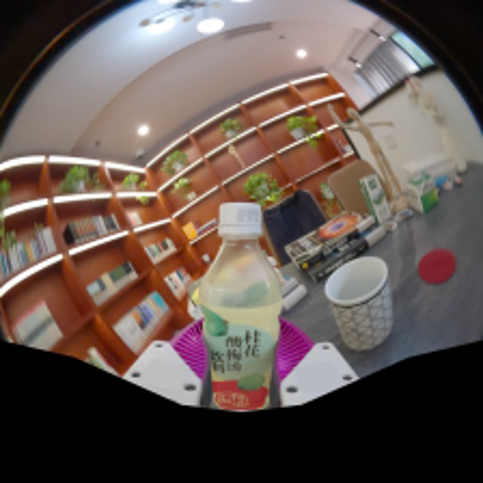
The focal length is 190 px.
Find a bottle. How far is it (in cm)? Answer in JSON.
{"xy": [238, 313], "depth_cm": 9.5}
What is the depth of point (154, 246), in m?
2.10
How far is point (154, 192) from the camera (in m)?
2.33
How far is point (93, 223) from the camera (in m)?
1.25
